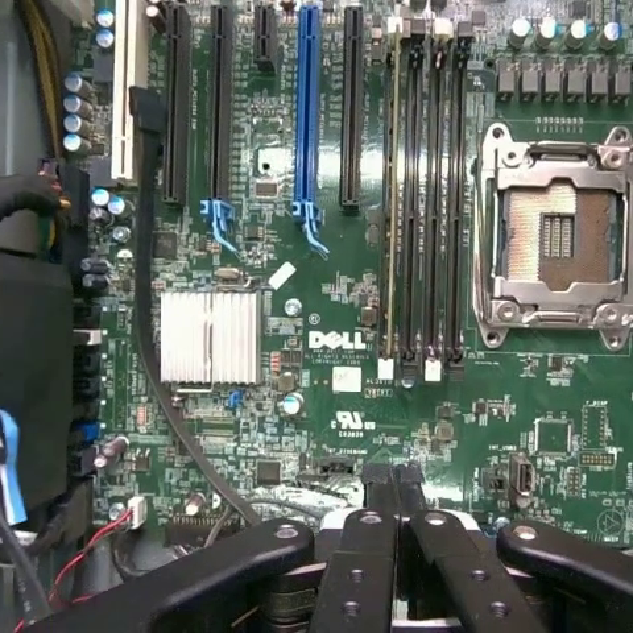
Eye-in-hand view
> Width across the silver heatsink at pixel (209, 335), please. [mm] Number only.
46
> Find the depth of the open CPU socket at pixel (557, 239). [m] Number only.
0.239
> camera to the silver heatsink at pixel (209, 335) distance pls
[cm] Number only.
23.8
